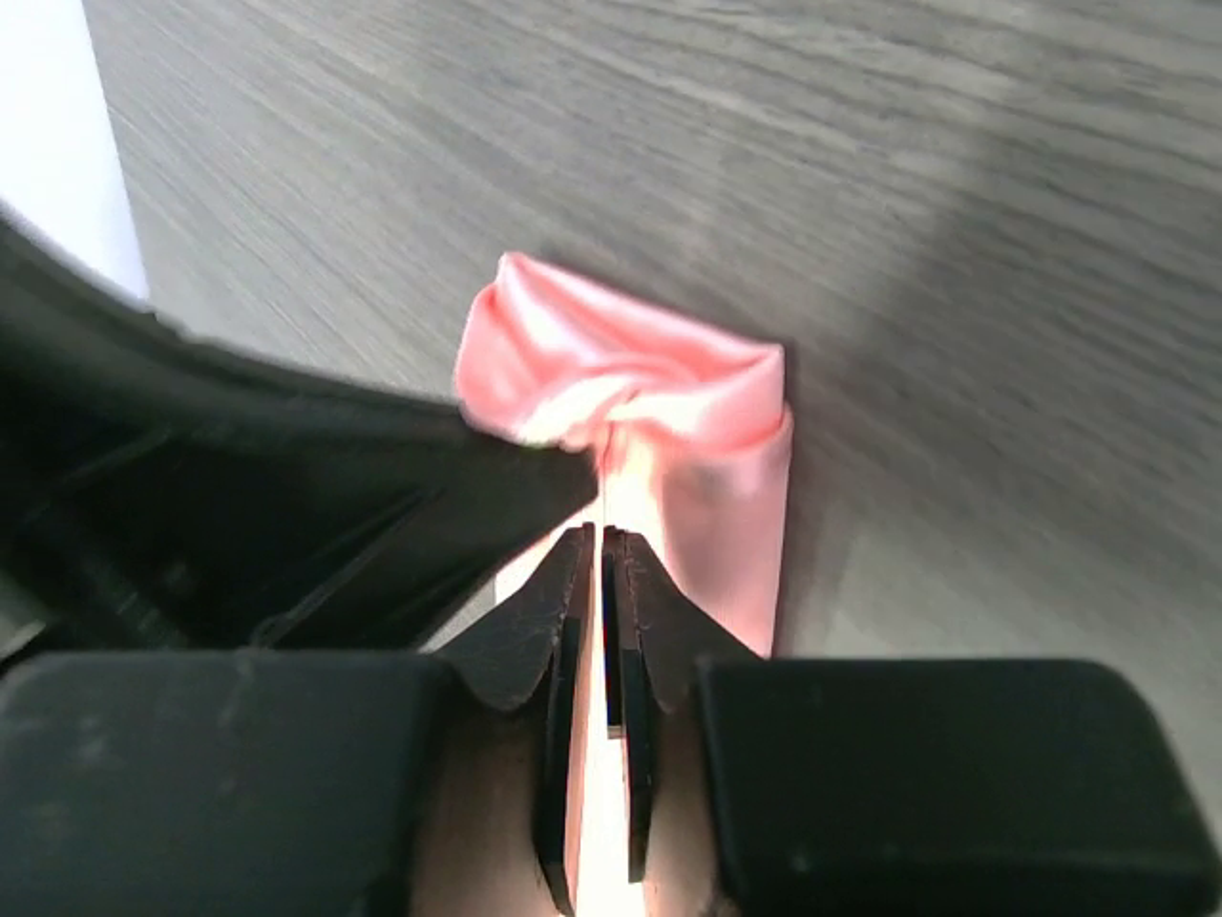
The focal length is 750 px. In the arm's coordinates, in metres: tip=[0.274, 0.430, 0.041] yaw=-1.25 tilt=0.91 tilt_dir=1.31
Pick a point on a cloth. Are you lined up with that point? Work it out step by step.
Cloth: at (569, 363)
Where the gripper would land if it went straight down: (651, 523)
Error right in the image ~ -0.020 m
Error up in the image ~ 0.032 m
Image right, in the arm's axes = (cos(yaw), sin(yaw)) = (cos(-1.25), sin(-1.25)) = (0.315, -0.949)
Image up, in the arm's axes = (-sin(yaw), cos(yaw)) = (0.949, 0.315)
Move = error right * image right + error up * image up = -0.020 * (0.315, -0.949) + 0.032 * (0.949, 0.315) = (0.024, 0.029) m
New position = tip + move = (0.274, 0.430) + (0.024, 0.029) = (0.298, 0.459) m
Distance to move = sqrt(0.024**2 + 0.029**2) = 0.038 m
Lined up (within 0.02 m)? 0.038 >= 0.02, so no
